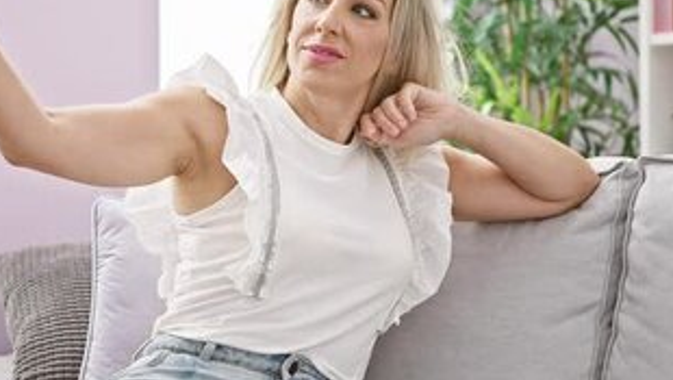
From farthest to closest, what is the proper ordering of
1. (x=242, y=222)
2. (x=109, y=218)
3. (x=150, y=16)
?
(x=150, y=16)
(x=109, y=218)
(x=242, y=222)

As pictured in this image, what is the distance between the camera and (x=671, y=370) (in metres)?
1.70

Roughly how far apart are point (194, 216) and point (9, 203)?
37.0 inches

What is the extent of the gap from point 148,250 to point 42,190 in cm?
80

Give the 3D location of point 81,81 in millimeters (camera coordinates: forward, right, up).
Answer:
(2661, -510, 217)

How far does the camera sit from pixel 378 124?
1.79 meters

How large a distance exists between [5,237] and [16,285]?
38 cm

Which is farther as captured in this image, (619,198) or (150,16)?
(150,16)

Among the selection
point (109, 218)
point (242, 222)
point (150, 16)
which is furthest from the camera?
point (150, 16)

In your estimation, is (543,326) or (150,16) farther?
(150,16)

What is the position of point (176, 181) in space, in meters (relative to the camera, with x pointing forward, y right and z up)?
(1.71, -0.20, 0.01)

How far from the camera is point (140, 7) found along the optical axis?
2.79 meters

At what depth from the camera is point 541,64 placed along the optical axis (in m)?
3.25

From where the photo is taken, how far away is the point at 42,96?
8.44 feet

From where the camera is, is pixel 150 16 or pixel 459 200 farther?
pixel 150 16

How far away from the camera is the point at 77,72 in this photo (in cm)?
265

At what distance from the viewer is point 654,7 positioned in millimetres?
2977

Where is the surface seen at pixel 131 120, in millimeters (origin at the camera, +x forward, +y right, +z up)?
(1564, -241, 82)

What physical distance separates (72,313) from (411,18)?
69 centimetres

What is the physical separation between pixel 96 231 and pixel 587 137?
166 centimetres

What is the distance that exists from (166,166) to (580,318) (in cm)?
59

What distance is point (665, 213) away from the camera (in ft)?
5.83

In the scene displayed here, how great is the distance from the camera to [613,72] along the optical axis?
10.8 ft
